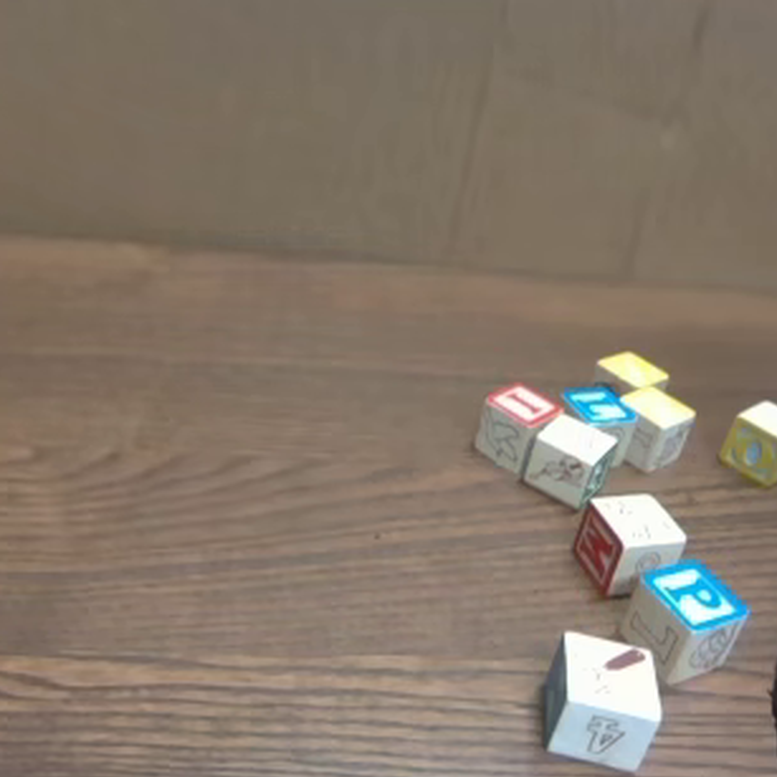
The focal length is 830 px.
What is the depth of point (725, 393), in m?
0.51
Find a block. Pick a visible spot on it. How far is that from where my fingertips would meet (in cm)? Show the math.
Where the fingertips would meet: at (327, 650), depth ≈ 9.5 cm
Block: at (603, 712), depth ≈ 26.3 cm
Ahead = object depth − fingertip depth = 26.3 − 9.5 = 16.8 cm
Right of the fingertips ≈ 8.7 cm
Down from the fingertips ≈ 8.0 cm
Straight-line distance = √(ahead² + right² + down²) = √(16.8² + 8.7² + 8.0²) = 20.5 cm
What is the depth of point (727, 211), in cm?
63.3
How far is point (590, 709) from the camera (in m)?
0.26
